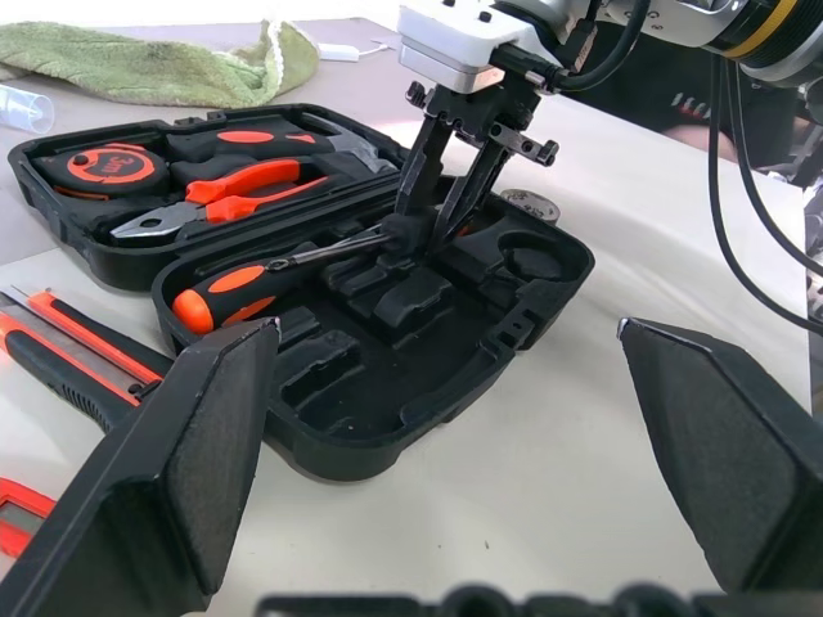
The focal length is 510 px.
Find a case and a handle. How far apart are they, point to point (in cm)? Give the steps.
Case: pixel (395, 341), depth ≈ 24.0 cm
Handle: pixel (235, 295), depth ≈ 22.5 cm
Difference in the image plane ≈ 7.4 cm
Depth difference = 24.0 − 22.5 = 1.5 cm
Straight-line distance = √(difference in the image plane² + depth difference²) = √(7.4² + 1.5²) = 7.6 cm
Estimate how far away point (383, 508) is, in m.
0.191
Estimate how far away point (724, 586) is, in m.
0.069
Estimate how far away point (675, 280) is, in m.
0.364
